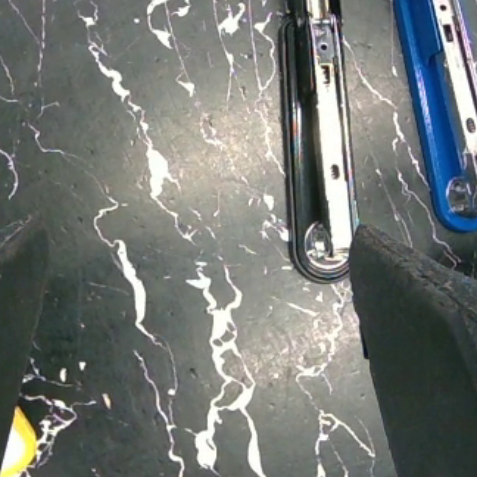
<question>Tell me whether the jaws would still fall short of the blue stapler located at (467, 181) once pushed 9 cm along their axis. (Y/N)</question>
<answer>Y</answer>
<question>Say whether the arm needs to shift left or right to align with the blue stapler located at (467, 181).</question>
<answer>right</answer>
